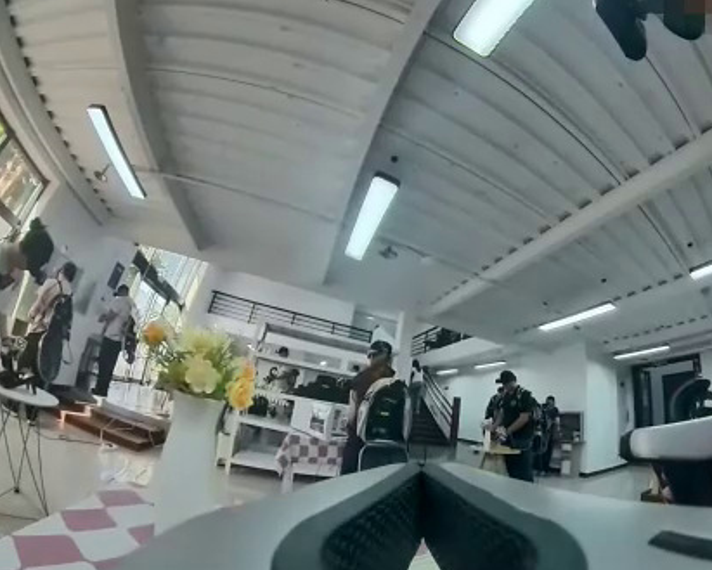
Which sits closer to the camera, the spot at pixel (222, 394) or the spot at pixel (231, 132), in this frame?
Answer: The spot at pixel (222, 394).
What's the camera's distance to the spot at pixel (532, 276) (metres)? Round it.
Answer: Approximately 3.0 m.
Which sits in front relative to the camera, the spot at pixel (546, 338) or the spot at pixel (510, 122)?
Answer: The spot at pixel (510, 122).
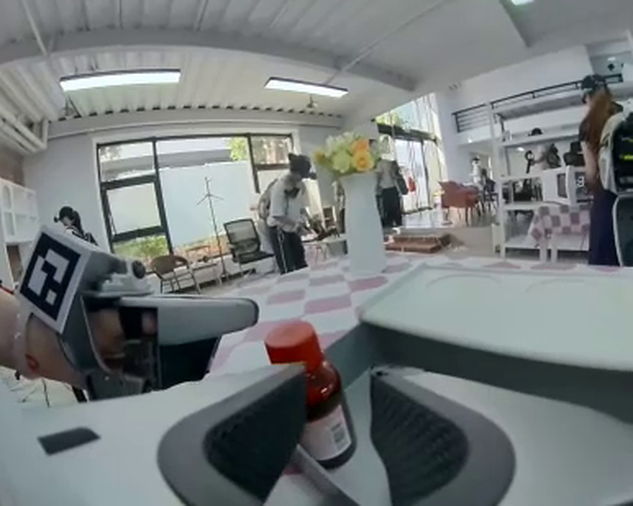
Which sits closer to the camera, the spot at pixel (118, 216) or the spot at pixel (181, 349), in this frame?
Answer: The spot at pixel (181, 349).
What's the camera's distance to the spot at pixel (258, 74) (metres)? Round it.
Answer: Approximately 3.0 m.
Which sits in front relative to the camera, the spot at pixel (292, 303) or the spot at pixel (281, 79)?
Answer: The spot at pixel (292, 303).
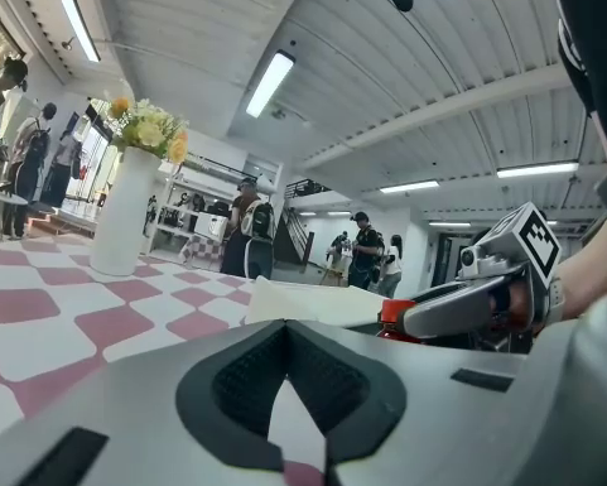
Which sits closer to the camera, the spot at pixel (396, 72) or the spot at pixel (261, 95), in this frame?
Answer: The spot at pixel (396, 72).
What's the camera's distance to the spot at pixel (249, 125) (metres)? Round it.
Answer: Approximately 3.2 m.
Which sits in front relative to the camera, the spot at pixel (155, 308) or the spot at pixel (414, 120)?
Answer: The spot at pixel (155, 308).
